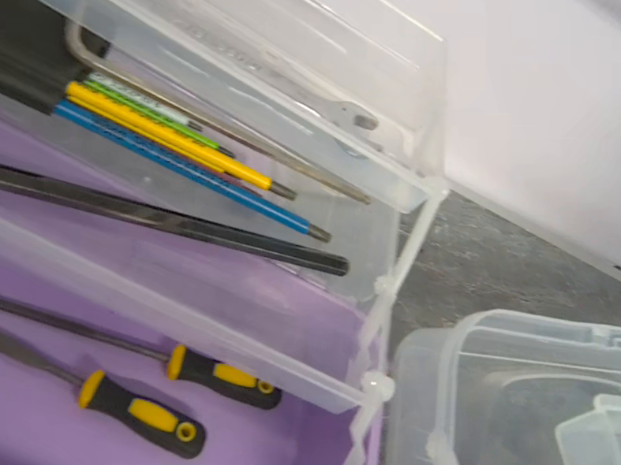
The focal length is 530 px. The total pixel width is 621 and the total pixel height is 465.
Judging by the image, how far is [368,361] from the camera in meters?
0.234

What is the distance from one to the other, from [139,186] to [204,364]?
9.6 cm

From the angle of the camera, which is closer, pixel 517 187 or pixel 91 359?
pixel 91 359

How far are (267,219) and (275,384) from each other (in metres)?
0.076

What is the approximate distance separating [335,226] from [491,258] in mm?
241

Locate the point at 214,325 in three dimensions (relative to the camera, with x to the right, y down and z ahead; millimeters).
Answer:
(-35, 31, 187)

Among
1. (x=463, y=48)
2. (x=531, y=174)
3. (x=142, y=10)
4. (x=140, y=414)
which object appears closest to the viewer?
(x=142, y=10)

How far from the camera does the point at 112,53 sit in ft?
0.764

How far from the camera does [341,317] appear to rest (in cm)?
25.6

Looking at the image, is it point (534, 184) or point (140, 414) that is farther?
point (534, 184)

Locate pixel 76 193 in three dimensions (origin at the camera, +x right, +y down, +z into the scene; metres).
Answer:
(-0.092, -0.014, 0.206)

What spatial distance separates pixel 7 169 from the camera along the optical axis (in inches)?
7.73

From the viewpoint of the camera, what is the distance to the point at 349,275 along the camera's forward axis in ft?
0.857

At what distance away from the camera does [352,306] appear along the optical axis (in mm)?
258

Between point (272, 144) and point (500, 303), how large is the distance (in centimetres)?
26.2

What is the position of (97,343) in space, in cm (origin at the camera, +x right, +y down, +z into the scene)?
(-10.8, 5.2, 26.1)

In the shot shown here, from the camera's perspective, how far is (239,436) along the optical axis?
0.274m

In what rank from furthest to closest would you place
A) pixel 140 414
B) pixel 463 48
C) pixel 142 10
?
pixel 463 48
pixel 140 414
pixel 142 10

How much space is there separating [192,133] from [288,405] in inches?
5.90

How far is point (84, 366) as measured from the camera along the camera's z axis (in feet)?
0.828

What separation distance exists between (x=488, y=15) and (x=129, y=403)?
0.355 meters

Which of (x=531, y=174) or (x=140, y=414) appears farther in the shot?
(x=531, y=174)

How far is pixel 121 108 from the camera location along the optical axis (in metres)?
0.224
